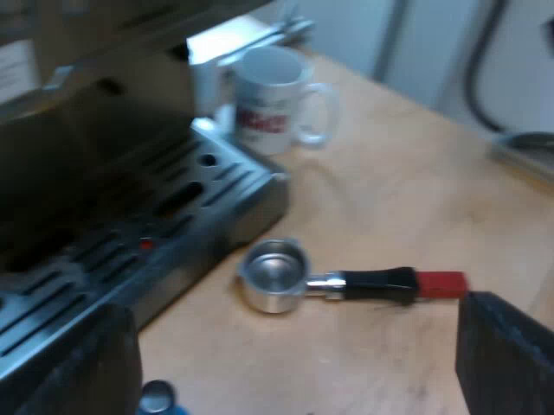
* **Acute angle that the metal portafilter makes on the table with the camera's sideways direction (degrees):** 3
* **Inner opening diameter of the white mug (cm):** 7.8
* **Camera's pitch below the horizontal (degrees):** 44
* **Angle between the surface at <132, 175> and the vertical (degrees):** 89
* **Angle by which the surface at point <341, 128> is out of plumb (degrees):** 90
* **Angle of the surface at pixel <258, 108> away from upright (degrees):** 2
